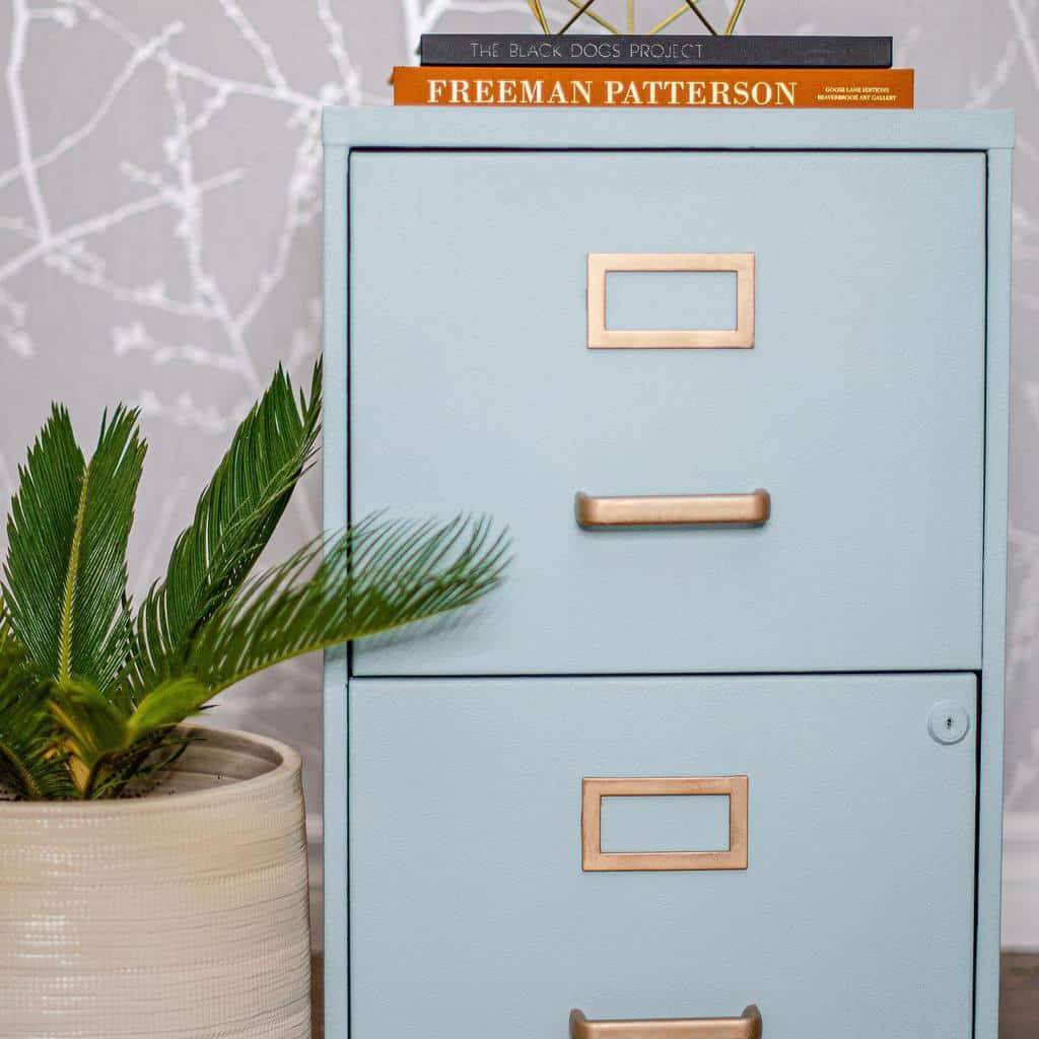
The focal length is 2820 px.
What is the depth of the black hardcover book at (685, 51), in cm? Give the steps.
Endpoints: (418, 51), (894, 51)
True span ≈ 26.3 cm
Apparent span = 894 - 418 = 476 px
Depth = focal length × true span / apparent span = 2820 × 26.3 / 476 = 155.8 cm
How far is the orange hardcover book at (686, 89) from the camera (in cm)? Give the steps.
Endpoints: (392, 86), (915, 89)
True span ≈ 28.5 cm
Apparent span = √((915 - 392)² + (89 - 86)²) = 523 px
Depth = focal length × true span / apparent span = 2820 × 28.5 / 523 = 153.7 cm
